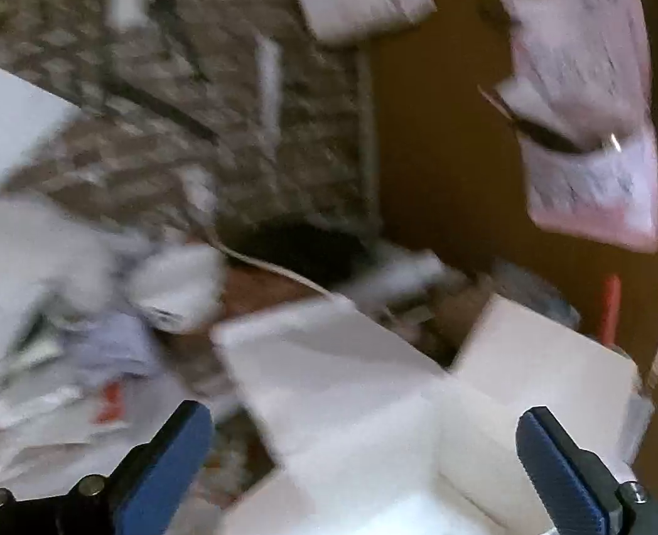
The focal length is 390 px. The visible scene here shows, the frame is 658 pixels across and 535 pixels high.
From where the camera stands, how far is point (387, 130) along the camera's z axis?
27.94 inches

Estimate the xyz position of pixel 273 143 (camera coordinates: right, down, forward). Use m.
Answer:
(-0.108, -0.237, 0.709)

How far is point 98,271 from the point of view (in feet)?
1.376

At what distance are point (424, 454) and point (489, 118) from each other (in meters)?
0.462

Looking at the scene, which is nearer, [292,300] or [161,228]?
[292,300]

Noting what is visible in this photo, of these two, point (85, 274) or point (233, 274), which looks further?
point (233, 274)

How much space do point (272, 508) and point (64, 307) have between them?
1.224 feet

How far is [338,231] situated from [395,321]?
15.9 cm

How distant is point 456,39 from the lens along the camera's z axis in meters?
0.500

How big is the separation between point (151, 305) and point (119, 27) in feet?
1.600

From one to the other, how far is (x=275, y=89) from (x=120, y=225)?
0.373m

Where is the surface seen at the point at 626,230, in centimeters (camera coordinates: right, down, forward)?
(35.5, -5.3, 36.3)

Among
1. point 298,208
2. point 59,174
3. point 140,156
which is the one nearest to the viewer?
point 59,174

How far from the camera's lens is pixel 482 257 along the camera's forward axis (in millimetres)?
601

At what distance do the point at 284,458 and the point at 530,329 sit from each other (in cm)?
19.8

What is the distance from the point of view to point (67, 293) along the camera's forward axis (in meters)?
0.400

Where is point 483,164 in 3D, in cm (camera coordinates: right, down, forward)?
(23.3, -16.1, 54.5)

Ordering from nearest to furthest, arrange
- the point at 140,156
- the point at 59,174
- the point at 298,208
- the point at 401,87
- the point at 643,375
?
1. the point at 643,375
2. the point at 59,174
3. the point at 140,156
4. the point at 401,87
5. the point at 298,208

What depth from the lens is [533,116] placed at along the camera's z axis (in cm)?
36.4

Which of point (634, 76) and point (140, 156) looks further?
point (140, 156)

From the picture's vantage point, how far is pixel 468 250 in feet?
2.045

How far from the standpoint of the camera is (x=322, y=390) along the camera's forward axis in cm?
28.4

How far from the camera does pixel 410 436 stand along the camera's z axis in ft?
0.975
